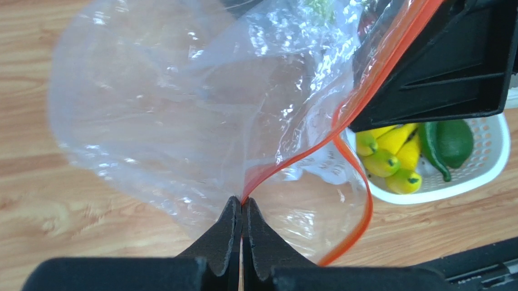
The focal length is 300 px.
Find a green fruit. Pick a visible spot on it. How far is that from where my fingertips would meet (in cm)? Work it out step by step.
Where the fingertips would meet: pixel (242, 203), depth ≈ 14.9 cm
Green fruit: pixel (454, 133), depth ≈ 41.0 cm
Forward = object depth - fingertip depth = 41.0 - 14.9 = 26.1 cm
Right of the fingertips ≈ 29.7 cm
Down from the fingertips ≈ -6.5 cm
Straight-line distance = √(forward² + right² + down²) = √(26.1² + 29.7² + (-6.5)²) = 40.1 cm
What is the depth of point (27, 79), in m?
0.41
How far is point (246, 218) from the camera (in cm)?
11.3
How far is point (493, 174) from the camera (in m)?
0.38
